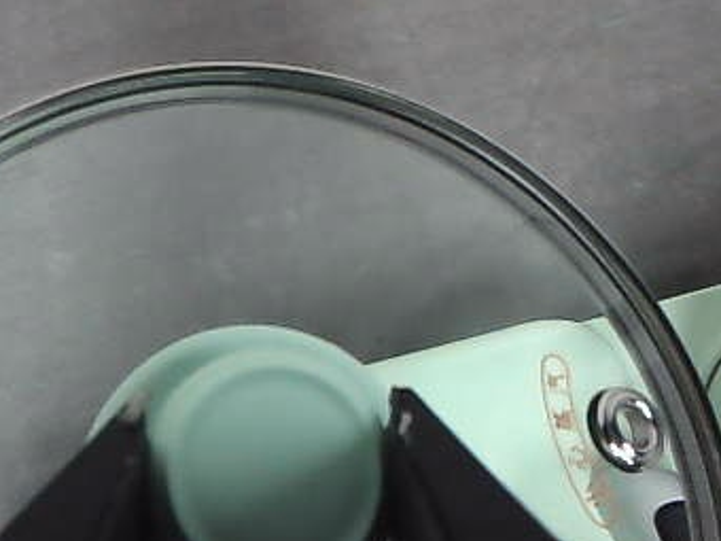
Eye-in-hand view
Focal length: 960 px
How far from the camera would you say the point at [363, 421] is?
0.113 metres
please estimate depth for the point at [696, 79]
0.522 metres
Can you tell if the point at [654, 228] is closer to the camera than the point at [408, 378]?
no
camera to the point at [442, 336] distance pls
0.442 metres
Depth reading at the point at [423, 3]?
0.533 metres
